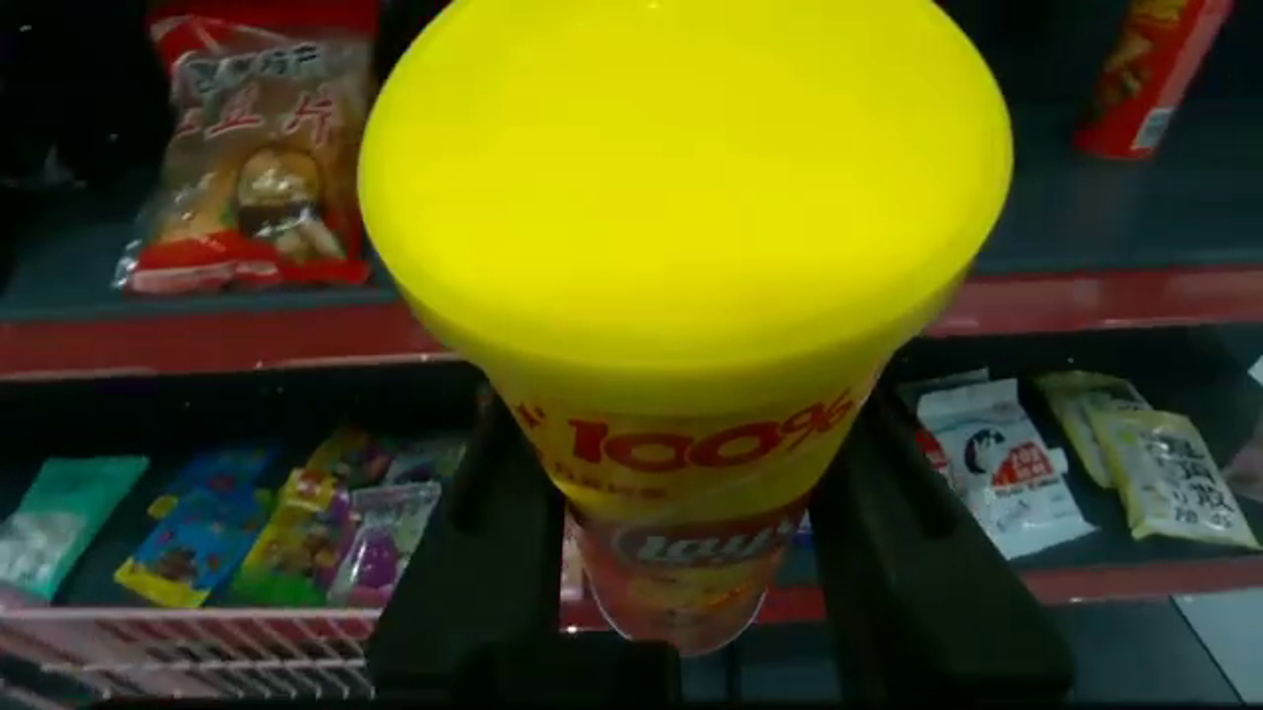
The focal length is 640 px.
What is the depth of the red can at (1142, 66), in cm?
51.4
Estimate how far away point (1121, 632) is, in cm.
101.8
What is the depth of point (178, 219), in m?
0.455
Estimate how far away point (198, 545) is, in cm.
74.0
